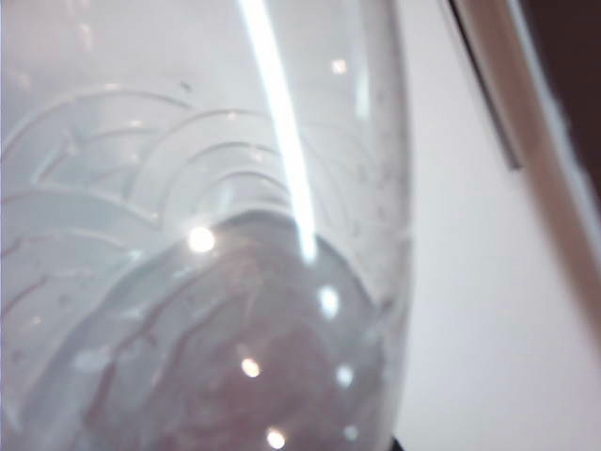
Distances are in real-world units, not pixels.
The vector from the point at (x=453, y=81) to the point at (x=577, y=135) has a length of 23.0cm.
The camera is separated from the point at (x=431, y=74) by 37.3cm.
distance from the point at (x=431, y=74) to the point at (x=539, y=185) is roughly 23.8cm
Comparing the point at (x=498, y=399) with the point at (x=539, y=185), the object at greater depth is the point at (x=539, y=185).
